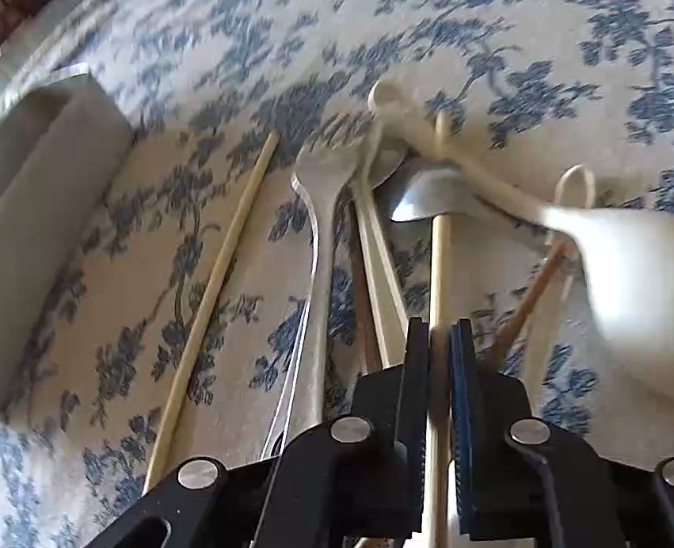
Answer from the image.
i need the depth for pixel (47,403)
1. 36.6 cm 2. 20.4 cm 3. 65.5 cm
2
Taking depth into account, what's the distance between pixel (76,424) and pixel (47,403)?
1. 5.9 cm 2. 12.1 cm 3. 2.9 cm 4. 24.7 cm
3
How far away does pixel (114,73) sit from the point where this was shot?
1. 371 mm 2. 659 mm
1
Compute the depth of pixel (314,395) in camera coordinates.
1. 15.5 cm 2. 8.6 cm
1
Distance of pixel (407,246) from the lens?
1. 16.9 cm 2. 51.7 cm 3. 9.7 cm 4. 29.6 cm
1
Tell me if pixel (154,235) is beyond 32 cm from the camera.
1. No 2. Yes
1
